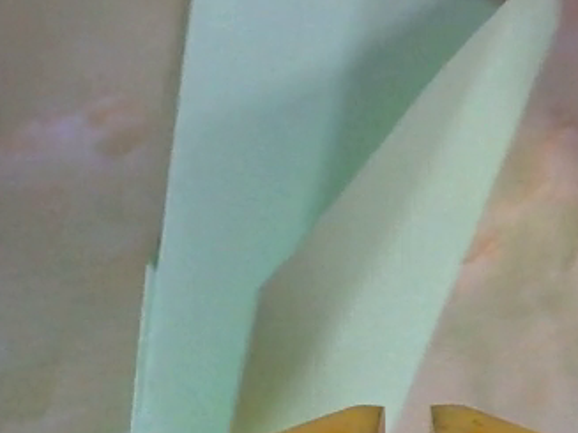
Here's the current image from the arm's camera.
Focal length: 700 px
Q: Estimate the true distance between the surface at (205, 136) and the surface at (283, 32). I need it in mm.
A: About 25mm apart.
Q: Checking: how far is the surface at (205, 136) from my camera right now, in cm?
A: About 12.1cm from the camera.
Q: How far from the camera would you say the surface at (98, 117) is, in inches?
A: 4.4in.
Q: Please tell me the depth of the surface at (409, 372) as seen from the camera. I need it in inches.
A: 5.5in from the camera.
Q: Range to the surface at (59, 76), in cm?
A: I'd estimate 11.0cm.
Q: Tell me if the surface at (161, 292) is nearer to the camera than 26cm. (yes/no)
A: Yes.
